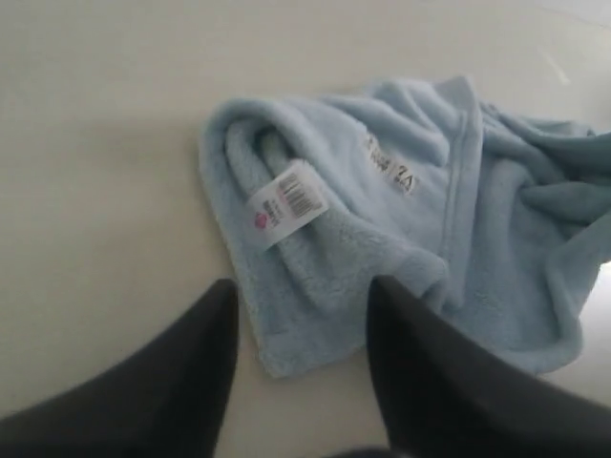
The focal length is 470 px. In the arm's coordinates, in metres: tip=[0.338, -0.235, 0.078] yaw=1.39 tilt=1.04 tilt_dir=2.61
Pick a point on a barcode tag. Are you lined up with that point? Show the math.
Barcode tag: at (291, 200)
Where the gripper would land, going straight down: (187, 399)
Error right in the image ≈ 0.043 m
Error up in the image ≈ 0.109 m
Image right, in the arm's axes = (cos(yaw), sin(yaw)) = (cos(1.39), sin(1.39)) = (0.180, 0.984)
Image up, in the arm's axes = (-sin(yaw), cos(yaw)) = (-0.984, 0.180)
Move = error right × image right + error up × image up = 0.043 × (0.180, 0.984) + 0.109 × (-0.984, 0.180) = (-0.100, 0.062) m
New position = tip + move = (0.338, -0.235) + (-0.100, 0.062) = (0.238, -0.173) m
Distance to move = √((-0.100)² + 0.062²) = 0.118 m
Lined up (within 0.02 m)? 0.118 ≥ 0.02, so no
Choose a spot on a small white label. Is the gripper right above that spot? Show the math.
Small white label: at (395, 169)
Where the gripper would land, going straight down: (187, 399)
Error right in the image ≈ 0.130 m
Error up in the image ≈ 0.168 m
Image right, in the arm's axes = (cos(yaw), sin(yaw)) = (cos(1.39), sin(1.39)) = (0.180, 0.984)
Image up, in the arm's axes = (-sin(yaw), cos(yaw)) = (-0.984, 0.180)
Move = error right × image right + error up × image up = 0.130 × (0.180, 0.984) + 0.168 × (-0.984, 0.180) = (-0.142, 0.158) m
New position = tip + move = (0.338, -0.235) + (-0.142, 0.158) = (0.196, -0.077) m
Distance to move = √((-0.142)² + 0.158²) = 0.212 m
Lined up (within 0.02 m)? 0.212 ≥ 0.02, so no
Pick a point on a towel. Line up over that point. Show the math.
Towel: at (465, 199)
Where the gripper would land, going straight down: (187, 399)
Error right in the image ≈ 0.193 m
Error up in the image ≈ 0.162 m
Image right, in the arm's axes = (cos(yaw), sin(yaw)) = (cos(1.39), sin(1.39)) = (0.180, 0.984)
Image up, in the arm's axes = (-sin(yaw), cos(yaw)) = (-0.984, 0.180)
Move = error right × image right + error up × image up = 0.193 × (0.180, 0.984) + 0.162 × (-0.984, 0.180) = (-0.125, 0.219) m
New position = tip + move = (0.338, -0.235) + (-0.125, 0.219) = (0.213, -0.016) m
Distance to move = √((-0.125)² + 0.219²) = 0.252 m
Lined up already (within 0.02 m)? 0.252 ≥ 0.02, so no
